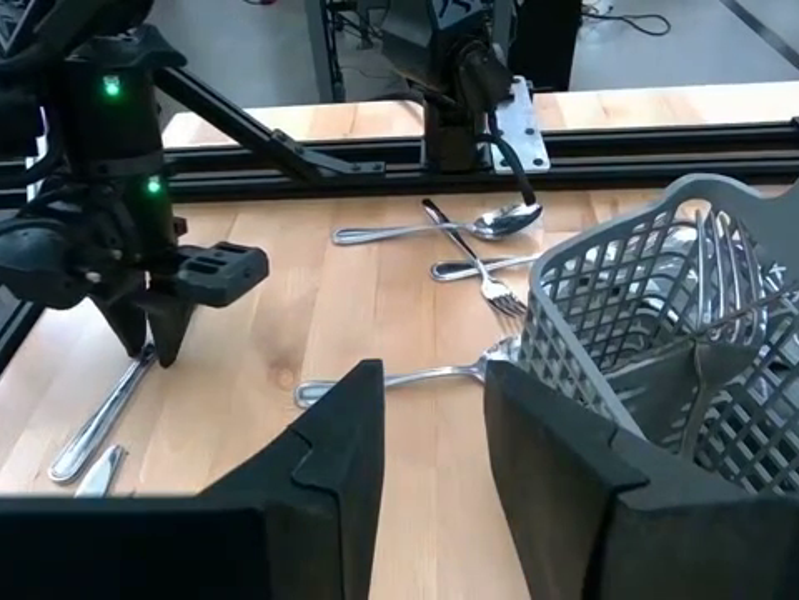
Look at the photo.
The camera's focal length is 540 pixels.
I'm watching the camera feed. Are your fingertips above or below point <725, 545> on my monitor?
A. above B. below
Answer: A
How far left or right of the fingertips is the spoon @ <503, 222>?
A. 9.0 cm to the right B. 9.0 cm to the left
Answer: A
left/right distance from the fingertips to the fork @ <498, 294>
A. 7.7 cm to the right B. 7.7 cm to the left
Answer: A
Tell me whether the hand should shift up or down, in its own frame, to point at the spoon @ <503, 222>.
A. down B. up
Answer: A
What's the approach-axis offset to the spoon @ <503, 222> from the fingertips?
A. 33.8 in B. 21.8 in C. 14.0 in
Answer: C
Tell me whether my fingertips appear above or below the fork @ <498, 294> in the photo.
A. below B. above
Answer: A
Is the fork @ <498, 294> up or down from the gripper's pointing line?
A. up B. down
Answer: B
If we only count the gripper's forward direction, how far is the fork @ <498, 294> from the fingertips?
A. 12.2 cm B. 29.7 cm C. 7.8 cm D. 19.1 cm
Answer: B
